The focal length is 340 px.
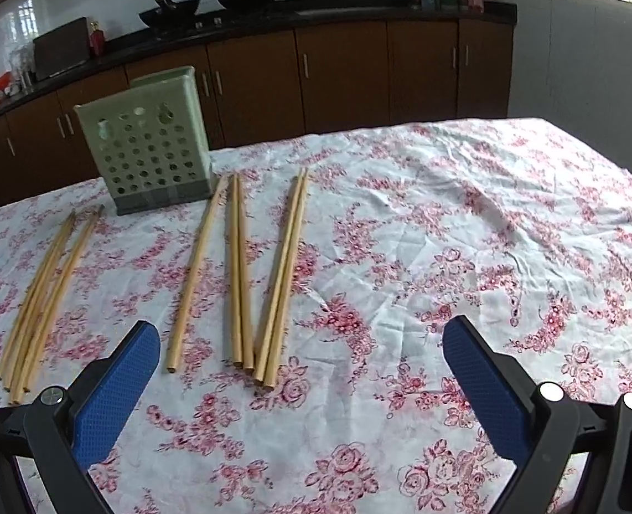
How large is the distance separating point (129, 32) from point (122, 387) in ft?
7.00

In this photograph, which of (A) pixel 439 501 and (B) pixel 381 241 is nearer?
(A) pixel 439 501

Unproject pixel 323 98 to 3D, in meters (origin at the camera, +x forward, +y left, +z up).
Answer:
(1.417, -0.038, 0.704)

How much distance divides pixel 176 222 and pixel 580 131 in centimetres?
164.0

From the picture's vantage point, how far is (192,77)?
0.993 feet

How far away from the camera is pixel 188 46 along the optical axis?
1146 mm

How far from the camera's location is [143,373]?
0.320 feet

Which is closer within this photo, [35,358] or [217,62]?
[35,358]

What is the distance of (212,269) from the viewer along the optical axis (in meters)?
0.28

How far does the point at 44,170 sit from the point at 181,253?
168.5 cm

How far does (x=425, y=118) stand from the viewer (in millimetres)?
1557

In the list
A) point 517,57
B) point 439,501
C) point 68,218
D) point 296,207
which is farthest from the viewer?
point 517,57

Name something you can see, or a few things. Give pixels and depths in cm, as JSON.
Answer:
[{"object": "bench", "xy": [551, 251], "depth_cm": 25.8}, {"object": "green holder", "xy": [145, 149], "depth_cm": 31.7}, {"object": "chopsticks", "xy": [239, 273], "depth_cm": 26.7}]

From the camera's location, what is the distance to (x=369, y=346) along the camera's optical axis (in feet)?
0.71

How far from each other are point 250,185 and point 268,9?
4.833ft

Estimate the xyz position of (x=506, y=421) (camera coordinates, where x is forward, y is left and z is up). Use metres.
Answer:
(0.068, -0.047, -0.042)

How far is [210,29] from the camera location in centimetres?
118.7

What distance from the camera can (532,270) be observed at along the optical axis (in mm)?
246
